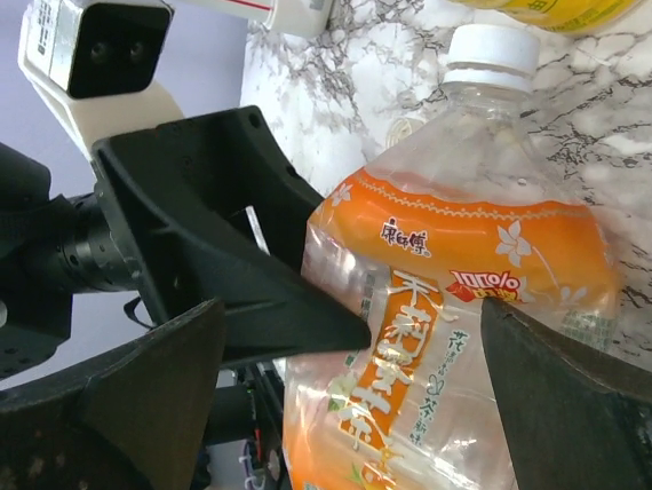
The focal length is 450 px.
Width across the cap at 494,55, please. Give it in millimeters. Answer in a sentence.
The width across the cap at 494,55 works out to 16 mm.
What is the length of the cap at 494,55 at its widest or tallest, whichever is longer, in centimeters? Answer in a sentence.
The estimate for the length of the cap at 494,55 is 2.8 cm.
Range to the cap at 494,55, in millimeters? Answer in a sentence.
In camera coordinates, the cap at 494,55 has a depth of 135 mm.
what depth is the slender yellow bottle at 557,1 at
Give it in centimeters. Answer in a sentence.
The slender yellow bottle at 557,1 has a depth from the camera of 14.1 cm.
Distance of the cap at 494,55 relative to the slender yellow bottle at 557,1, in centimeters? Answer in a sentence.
The segment joining the slender yellow bottle at 557,1 and the cap at 494,55 has a length of 3.0 cm.
